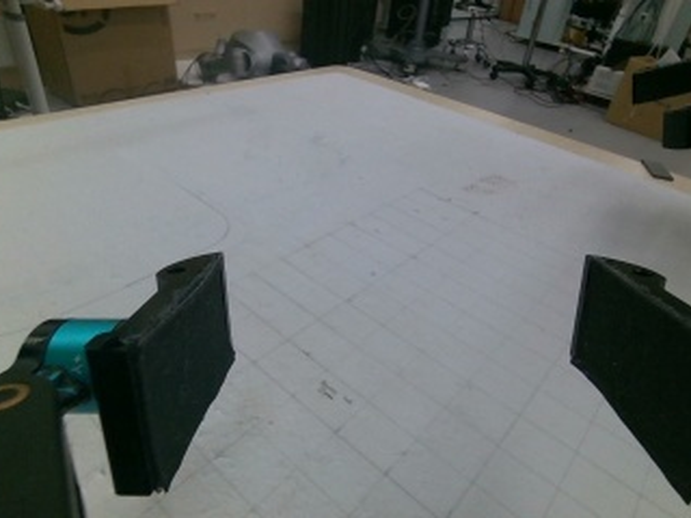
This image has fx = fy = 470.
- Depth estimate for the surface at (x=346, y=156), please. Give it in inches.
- 15.2 in from the camera.
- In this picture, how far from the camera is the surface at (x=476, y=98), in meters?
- It's roughly 2.946 m from the lens.
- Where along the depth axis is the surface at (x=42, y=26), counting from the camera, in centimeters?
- About 200.3 cm.
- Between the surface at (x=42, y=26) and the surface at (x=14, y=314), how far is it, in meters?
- 2.352 m or so.
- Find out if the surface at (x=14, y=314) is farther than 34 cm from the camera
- no
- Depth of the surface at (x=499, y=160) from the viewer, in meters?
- The depth is 0.414 m.
